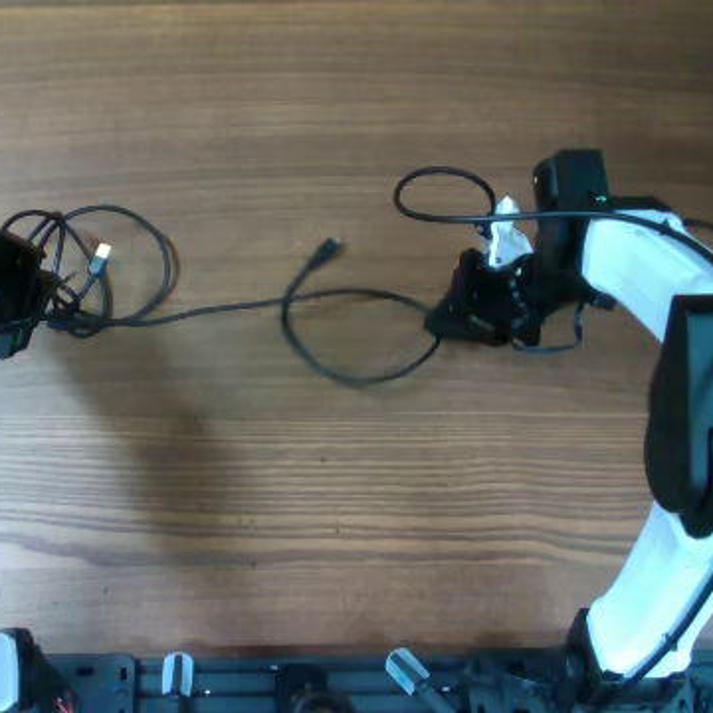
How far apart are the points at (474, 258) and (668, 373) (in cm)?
34.3
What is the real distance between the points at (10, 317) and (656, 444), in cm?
50.5
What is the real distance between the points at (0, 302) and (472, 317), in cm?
41.9
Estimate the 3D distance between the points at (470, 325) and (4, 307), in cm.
42.1
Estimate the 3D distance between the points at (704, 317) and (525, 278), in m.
0.32
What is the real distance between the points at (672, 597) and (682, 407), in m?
0.16
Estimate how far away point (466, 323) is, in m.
0.85
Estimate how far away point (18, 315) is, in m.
0.76
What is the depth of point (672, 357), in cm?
51.3
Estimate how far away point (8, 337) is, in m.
0.77
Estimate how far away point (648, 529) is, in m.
0.59
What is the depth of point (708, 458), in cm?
49.4
